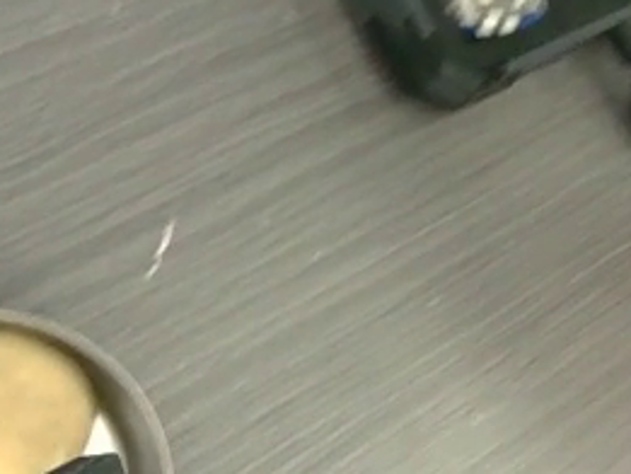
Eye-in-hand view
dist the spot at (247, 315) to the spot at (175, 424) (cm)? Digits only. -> 5.1
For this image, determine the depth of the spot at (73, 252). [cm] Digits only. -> 40.6
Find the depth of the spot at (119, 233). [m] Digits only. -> 0.412
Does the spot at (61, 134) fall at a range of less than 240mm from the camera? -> No
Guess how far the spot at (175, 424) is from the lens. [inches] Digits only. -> 15.8
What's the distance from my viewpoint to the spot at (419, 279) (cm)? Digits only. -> 44.1
